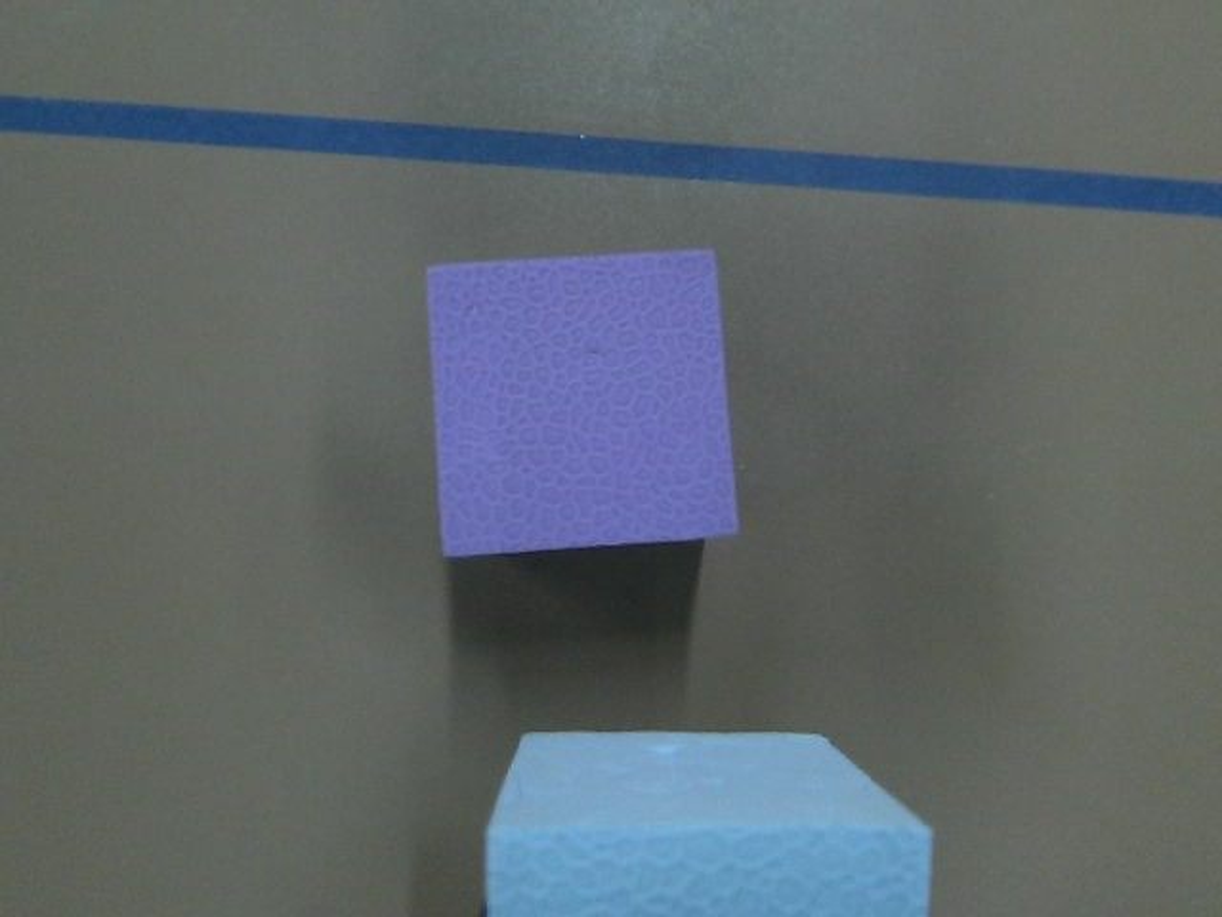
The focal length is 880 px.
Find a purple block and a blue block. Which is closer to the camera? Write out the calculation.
Purple block: pixel (581, 404), depth ≈ 18.0 cm
Blue block: pixel (707, 831), depth ≈ 12.1 cm
Comparison: 12.1 < 18.0
Closer to the camera: blue block
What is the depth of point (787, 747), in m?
0.16
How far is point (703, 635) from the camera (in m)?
0.24
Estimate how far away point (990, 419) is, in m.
0.24
